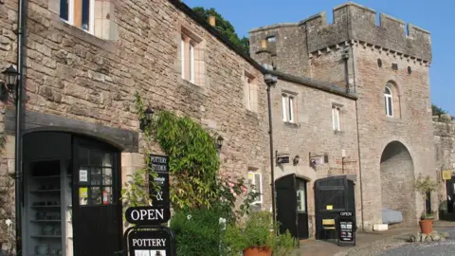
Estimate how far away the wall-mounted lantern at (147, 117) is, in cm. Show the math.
Endpoints: (151, 107), (142, 130)
Actual size ≈ 38.3 cm
Size in the image = √((151 − 142)² + (130 − 107)²) = 25 px
Focal length ≈ 510 px
Depth = focal length × actual size / size in the image = 510 × 38.3 / 25 = 781.3 cm
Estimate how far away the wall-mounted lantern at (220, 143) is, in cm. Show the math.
Endpoints: (221, 136), (218, 149)
Actual size ≈ 28.9 cm
Size in the image = √((221 − 218)² + (149 − 136)²) = 13 px
Depth = focal length × actual size / size in the image = 510 × 28.9 / 13 = 1133.8 cm
